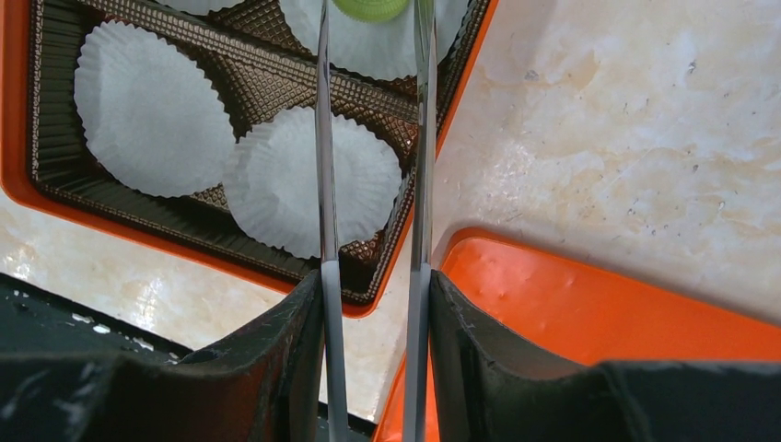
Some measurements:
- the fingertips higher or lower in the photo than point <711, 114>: Lower
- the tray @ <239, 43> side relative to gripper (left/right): Left
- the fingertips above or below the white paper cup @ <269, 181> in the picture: Below
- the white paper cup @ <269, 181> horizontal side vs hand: Left
